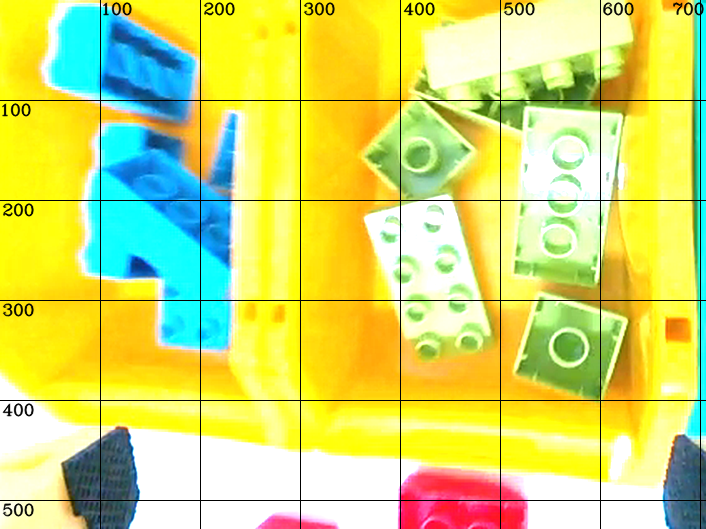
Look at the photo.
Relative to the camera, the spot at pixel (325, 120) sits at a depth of 21.4 cm.
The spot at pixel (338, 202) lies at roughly 22.8 cm from the camera.
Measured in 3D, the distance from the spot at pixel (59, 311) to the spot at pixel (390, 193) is 14.3 cm.
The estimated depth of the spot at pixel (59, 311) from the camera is 27.4 cm.
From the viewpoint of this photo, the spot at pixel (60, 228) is 27.2 cm away.
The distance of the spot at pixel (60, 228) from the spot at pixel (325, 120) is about 12.8 cm.
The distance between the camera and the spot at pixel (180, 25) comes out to 26.3 cm.
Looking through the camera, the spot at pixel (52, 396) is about 26.8 cm away.
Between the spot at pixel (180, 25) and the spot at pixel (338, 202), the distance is 10.4 cm.
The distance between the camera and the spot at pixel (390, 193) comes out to 26.2 cm.
